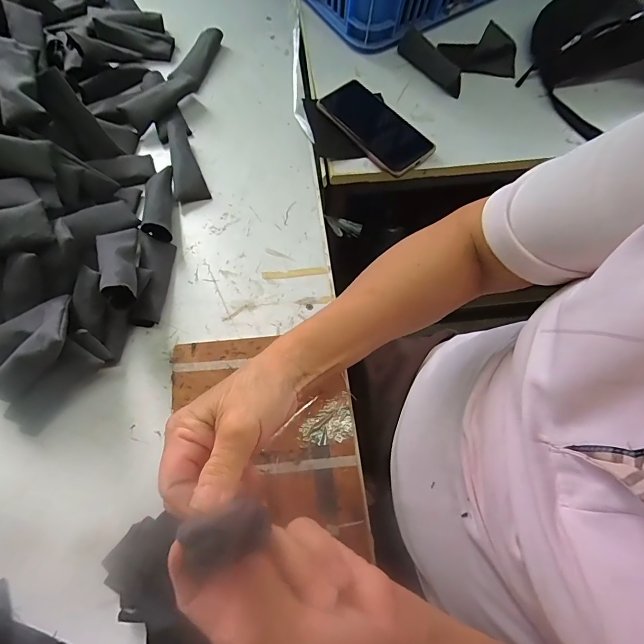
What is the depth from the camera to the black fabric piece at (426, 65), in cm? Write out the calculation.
Edges: (400, 39), (460, 91)
Actual span across the line of sight ≈ 11.4 cm
Span in the image = √((460 − 400)² + (91 − 39)²) = 79 px
Focal length ≈ 380 px
Distance = focal length × actual span ÷ span in the image = 380 × 11.4 ÷ 79 = 54.8 cm
